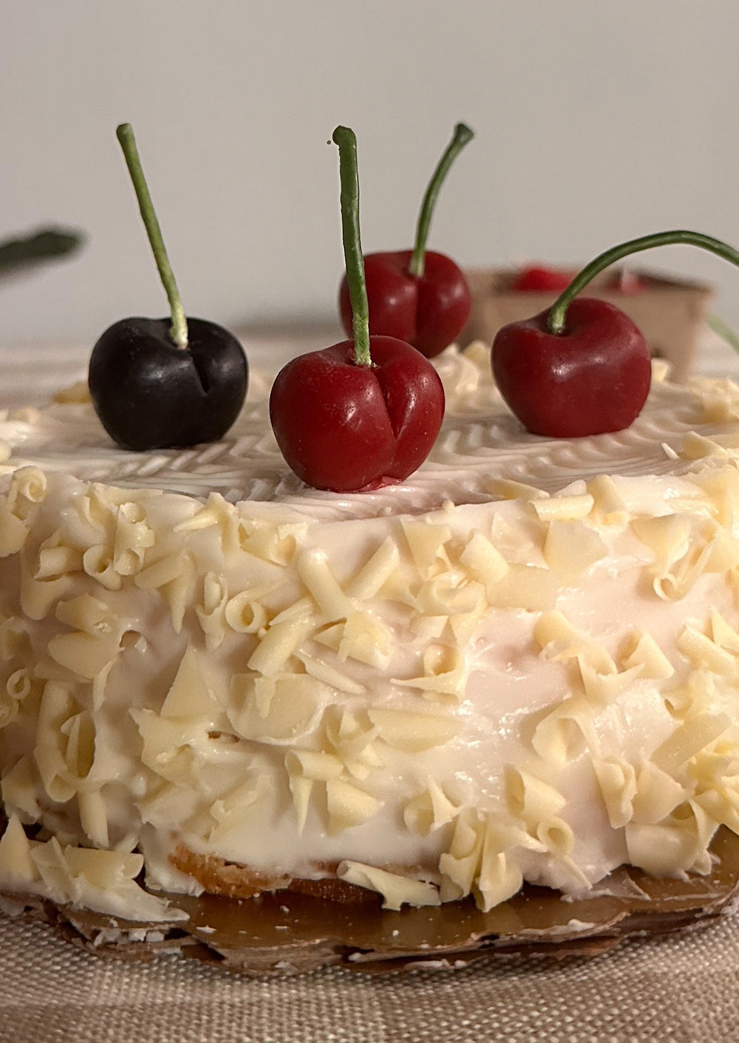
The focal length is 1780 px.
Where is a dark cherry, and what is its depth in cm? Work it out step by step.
Location: (163, 358)
Edge pixels: (129, 123), (175, 445)
Size in the image = √((175 - 129)² + (445 - 123)²) = 325 px
Actual size ≈ 5.2 cm
Depth = focal length · actual size / size in the image = 1780 · 5.2 / 325 = 28.5 cm
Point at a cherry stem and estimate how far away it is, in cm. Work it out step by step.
Location: (353, 242)
Edge pixels: (344, 127), (363, 365)
Size in the image = √((363 - 344)² + (365 - 127)²) = 239 px
Actual size ≈ 3.4 cm
Depth = focal length · actual size / size in the image = 1780 · 3.4 / 239 = 25.3 cm
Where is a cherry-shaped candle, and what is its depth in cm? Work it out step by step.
Location: (357, 387)
Edge pixels: (348, 127), (357, 490)
Size in the image = √((357 - 348)² + (490 - 127)²) = 363 px
Actual size ≈ 5.2 cm
Depth = focal length · actual size / size in the image = 1780 · 5.2 / 363 = 25.5 cm
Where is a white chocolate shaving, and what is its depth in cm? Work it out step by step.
Location: (390, 885)
Edge pixels: (337, 868), (441, 902)
Size in the image = √((441 - 337)² + (902 - 868)²) = 109 px
Actual size ≈ 1.5 cm
Depth = focal length · actual size / size in the image = 1780 · 1.5 / 109 = 24.5 cm
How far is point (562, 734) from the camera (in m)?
0.249
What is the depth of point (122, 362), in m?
0.277
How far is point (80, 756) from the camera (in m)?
0.254
